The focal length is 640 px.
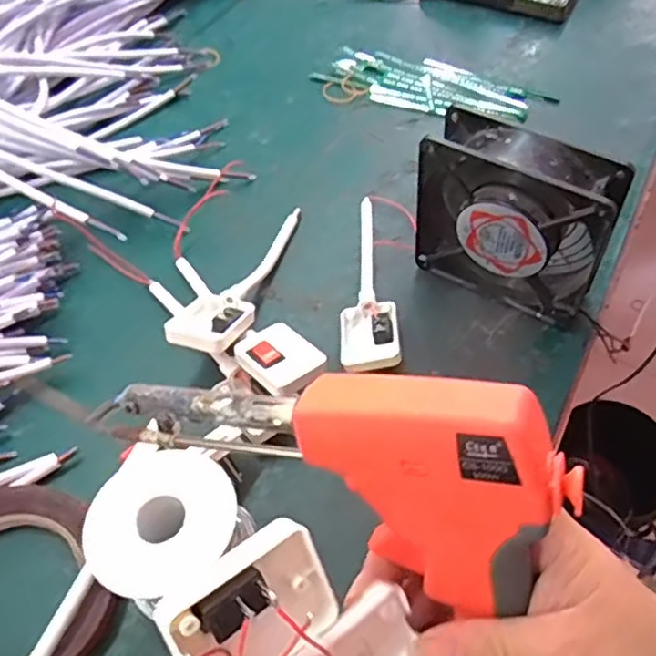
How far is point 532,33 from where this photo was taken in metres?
0.640

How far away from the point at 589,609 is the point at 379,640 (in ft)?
0.249

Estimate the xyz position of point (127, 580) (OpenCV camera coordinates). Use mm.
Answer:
(-84, 109, 295)

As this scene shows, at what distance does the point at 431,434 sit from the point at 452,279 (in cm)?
26.9

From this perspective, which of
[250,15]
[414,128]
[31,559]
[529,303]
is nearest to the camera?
[31,559]

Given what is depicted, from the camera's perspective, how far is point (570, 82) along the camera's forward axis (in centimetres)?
58.2

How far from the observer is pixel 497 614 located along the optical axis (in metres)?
0.229

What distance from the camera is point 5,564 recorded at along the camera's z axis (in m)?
0.368

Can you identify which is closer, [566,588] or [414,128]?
[566,588]

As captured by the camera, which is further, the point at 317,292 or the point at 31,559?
the point at 317,292

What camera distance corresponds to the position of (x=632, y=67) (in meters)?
0.597

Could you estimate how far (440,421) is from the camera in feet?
0.655

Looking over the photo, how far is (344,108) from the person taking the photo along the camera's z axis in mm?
589

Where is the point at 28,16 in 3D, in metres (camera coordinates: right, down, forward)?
(-0.258, -0.275, 0.595)

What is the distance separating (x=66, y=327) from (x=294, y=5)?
1.481 feet

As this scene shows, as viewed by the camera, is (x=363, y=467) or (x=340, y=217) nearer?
(x=363, y=467)

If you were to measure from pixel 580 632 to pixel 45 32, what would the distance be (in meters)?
0.639

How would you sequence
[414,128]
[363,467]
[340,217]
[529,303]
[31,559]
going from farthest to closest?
[414,128]
[340,217]
[529,303]
[31,559]
[363,467]

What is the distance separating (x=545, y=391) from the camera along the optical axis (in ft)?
1.330

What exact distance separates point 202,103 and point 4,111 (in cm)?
17.4

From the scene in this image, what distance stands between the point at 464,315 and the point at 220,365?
0.166 metres

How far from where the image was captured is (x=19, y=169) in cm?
47.5

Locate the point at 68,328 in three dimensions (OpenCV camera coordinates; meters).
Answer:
(-0.172, -0.001, 0.464)
